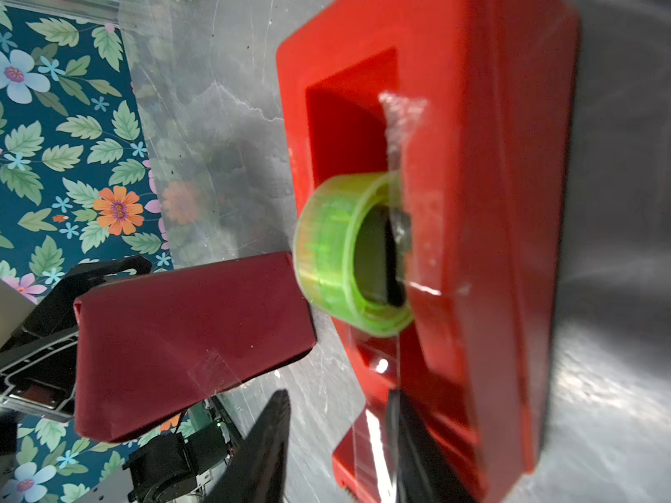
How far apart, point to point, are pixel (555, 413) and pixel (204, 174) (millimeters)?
379 millimeters.
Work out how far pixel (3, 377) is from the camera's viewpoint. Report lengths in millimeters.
192 millimeters.
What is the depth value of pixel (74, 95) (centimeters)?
57.1 centimeters.
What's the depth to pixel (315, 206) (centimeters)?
6.8 centimeters.
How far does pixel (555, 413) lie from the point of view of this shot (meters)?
0.108 meters.
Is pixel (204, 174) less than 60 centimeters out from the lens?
Yes.
